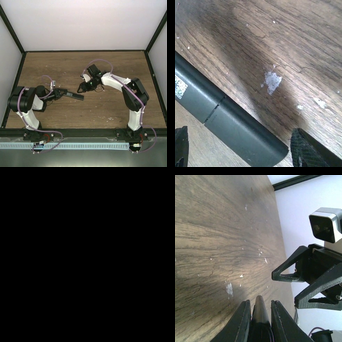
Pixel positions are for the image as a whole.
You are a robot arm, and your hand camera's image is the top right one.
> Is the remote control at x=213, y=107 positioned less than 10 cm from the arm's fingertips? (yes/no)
yes
